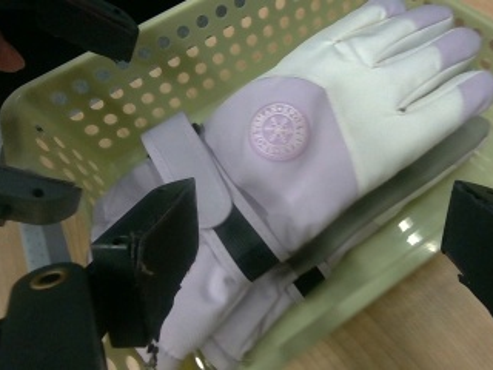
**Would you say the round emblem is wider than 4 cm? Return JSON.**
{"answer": false}

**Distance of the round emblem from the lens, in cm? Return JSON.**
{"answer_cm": 16.6}

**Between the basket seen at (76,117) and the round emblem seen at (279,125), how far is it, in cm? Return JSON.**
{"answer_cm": 15.0}

